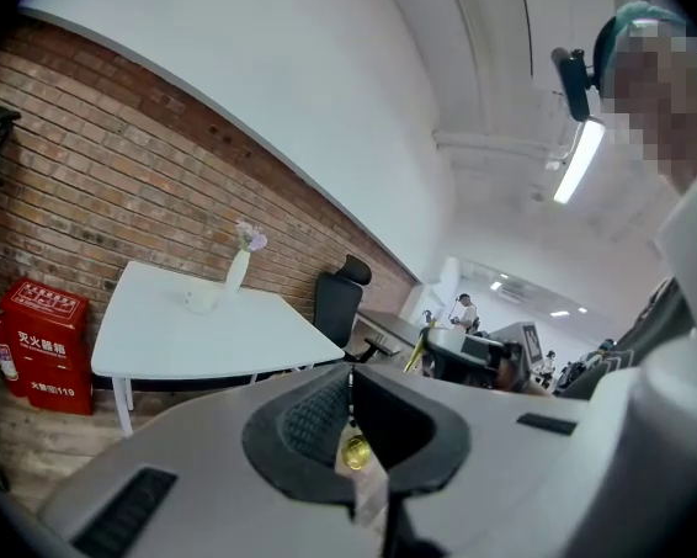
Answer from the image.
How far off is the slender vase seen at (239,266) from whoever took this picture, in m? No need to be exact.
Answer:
0.80 m.
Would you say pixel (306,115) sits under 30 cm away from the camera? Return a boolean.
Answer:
False
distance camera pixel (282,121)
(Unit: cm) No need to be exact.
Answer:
64 cm.
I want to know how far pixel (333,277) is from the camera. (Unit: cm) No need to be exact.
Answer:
137 cm.
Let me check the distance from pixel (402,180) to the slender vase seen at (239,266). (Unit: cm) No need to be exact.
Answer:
146 cm.
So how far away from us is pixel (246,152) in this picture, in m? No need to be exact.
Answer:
0.71 m.
